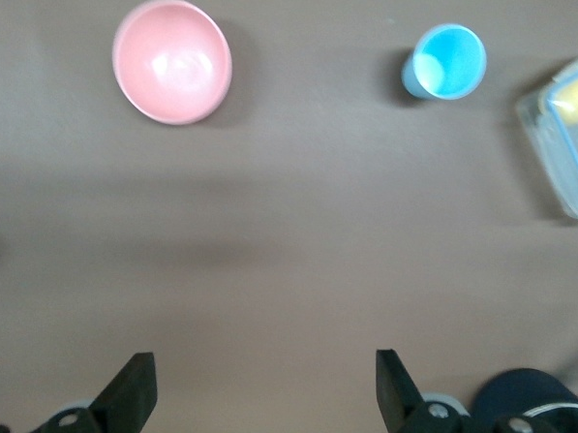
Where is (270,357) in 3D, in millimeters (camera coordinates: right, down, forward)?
(-28, 213, 562)

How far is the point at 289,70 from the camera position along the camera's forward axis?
1.598 ft

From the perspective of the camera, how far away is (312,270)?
1.759ft

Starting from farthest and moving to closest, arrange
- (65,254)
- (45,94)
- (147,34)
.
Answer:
(65,254)
(45,94)
(147,34)

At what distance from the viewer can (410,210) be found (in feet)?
1.71

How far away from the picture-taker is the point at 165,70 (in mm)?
474

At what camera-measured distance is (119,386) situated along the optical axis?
0.12 metres

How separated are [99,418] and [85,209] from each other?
472 mm

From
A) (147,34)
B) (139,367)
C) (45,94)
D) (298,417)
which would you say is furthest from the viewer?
(298,417)

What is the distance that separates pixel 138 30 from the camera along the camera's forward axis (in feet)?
1.43

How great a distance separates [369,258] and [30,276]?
0.49 metres

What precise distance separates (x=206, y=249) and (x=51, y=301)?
0.798ft

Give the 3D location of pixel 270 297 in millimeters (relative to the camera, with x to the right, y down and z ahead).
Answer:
(-27, 118, 544)

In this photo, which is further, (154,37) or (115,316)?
(115,316)

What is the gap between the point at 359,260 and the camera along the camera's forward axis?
53.3cm

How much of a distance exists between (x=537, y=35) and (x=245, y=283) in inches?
20.11

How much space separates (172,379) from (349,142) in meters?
0.44

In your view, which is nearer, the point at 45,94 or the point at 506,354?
the point at 45,94

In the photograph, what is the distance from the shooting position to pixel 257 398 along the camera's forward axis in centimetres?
57.4

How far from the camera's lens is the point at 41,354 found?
1.835 feet

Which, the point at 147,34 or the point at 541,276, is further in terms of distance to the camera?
the point at 541,276

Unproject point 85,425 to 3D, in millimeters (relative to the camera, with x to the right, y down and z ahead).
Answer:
(-55, 56, 100)

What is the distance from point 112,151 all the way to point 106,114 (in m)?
0.05
